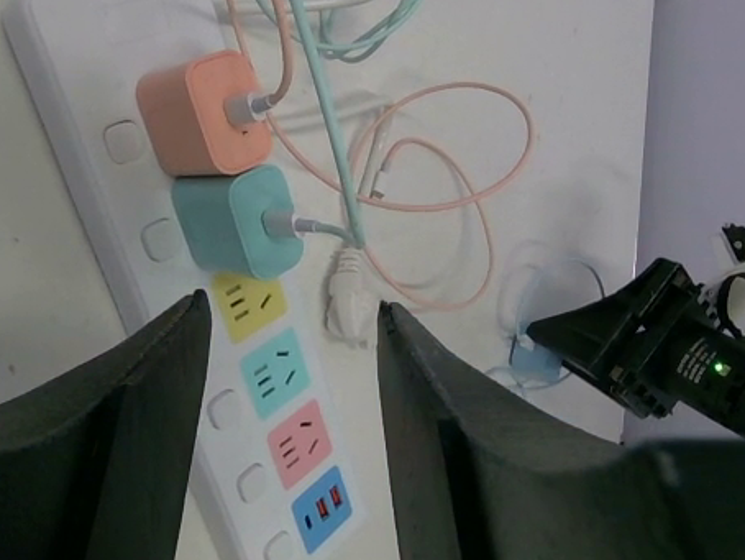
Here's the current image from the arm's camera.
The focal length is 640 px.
Prompt: Would a person facing the camera see the white plug @ <350, 301> to the left of the teal plug @ <219, 211>?
Response: yes

Prompt: If a portrait-mode effect kept the foreground crisp and blurred the background, which of the orange plug @ <197, 142> or the white plug @ <350, 301> would end up sharper?
Response: the orange plug

Prompt: If a loop walks image rows from top to bottom, which of the white power strip or the teal plug @ <219, 211> does it hit last?
Response: the white power strip

Prompt: If a fog effect that thickens with distance were added to this image, which of the orange plug @ <197, 142> or the white plug @ <350, 301> would look more washed out?
Response: the white plug

